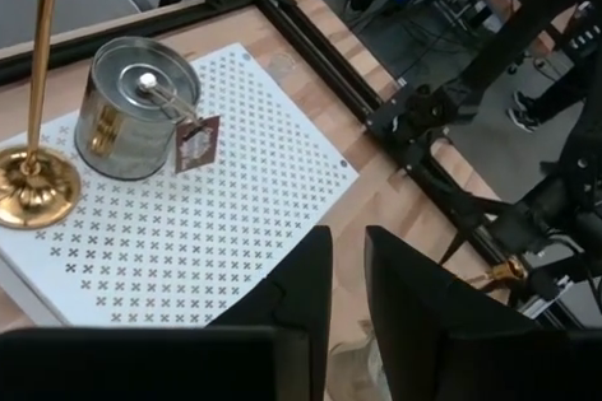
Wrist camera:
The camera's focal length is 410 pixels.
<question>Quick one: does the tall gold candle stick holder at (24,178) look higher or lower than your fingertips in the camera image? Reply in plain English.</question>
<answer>The tall gold candle stick holder at (24,178) is higher in the camera image.</answer>
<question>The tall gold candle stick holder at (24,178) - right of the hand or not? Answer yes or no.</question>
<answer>no</answer>
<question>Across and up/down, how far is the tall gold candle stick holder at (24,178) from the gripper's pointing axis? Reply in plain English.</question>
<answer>It's 215 mm left and 46 mm down.</answer>
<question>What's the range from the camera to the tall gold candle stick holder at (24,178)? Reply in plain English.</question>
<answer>291 mm or so.</answer>
